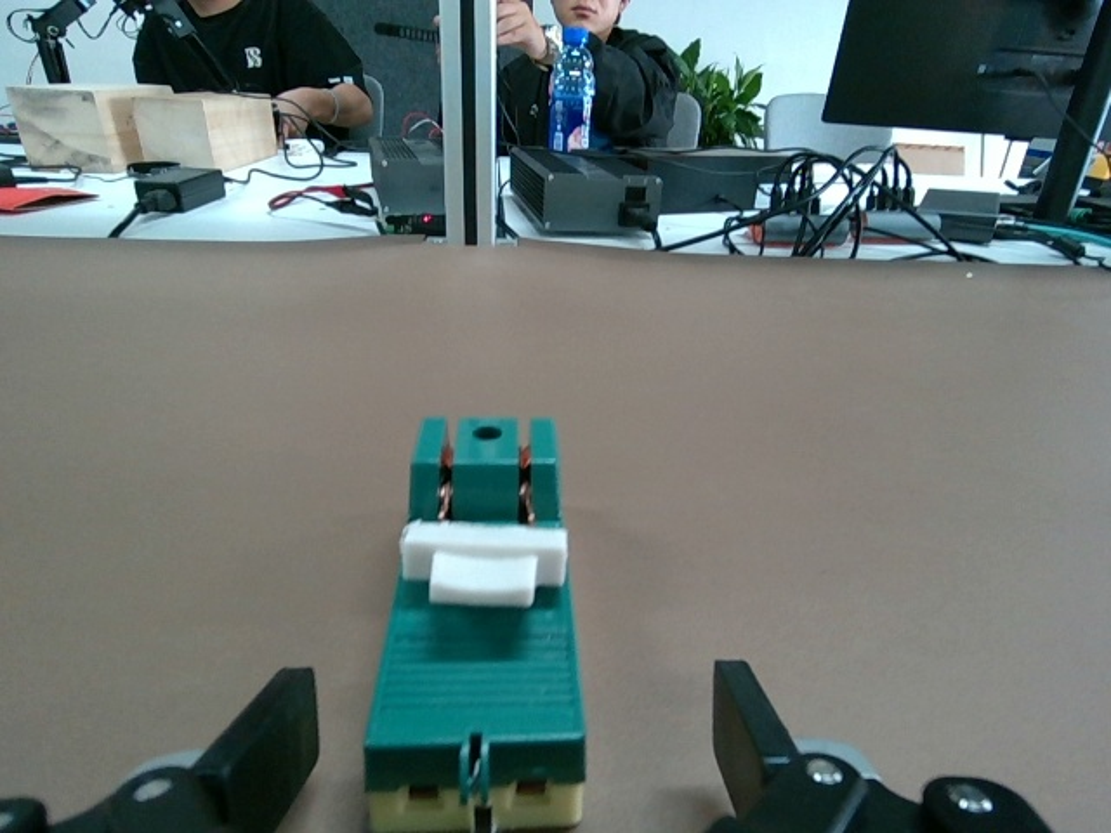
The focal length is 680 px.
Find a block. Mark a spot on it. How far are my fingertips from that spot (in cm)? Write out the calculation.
Where the fingertips would meet: pixel (518, 678), depth: about 16.4 cm
Block: pixel (191, 129), depth: about 89.1 cm
Ahead = object depth - fingertip depth = 89.1 - 16.4 = 72.7 cm
Right of the fingertips: about -48.3 cm
Down from the fingertips: about -45.6 cm
Straight-line distance = sqrt(ahead^2 + right^2 + down^2) = sqrt(72.7^2 + (-48.3)^2 + (-45.6)^2) = 98.5 cm
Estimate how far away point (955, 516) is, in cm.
25.0
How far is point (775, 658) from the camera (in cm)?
18.5
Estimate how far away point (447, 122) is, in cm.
50.3
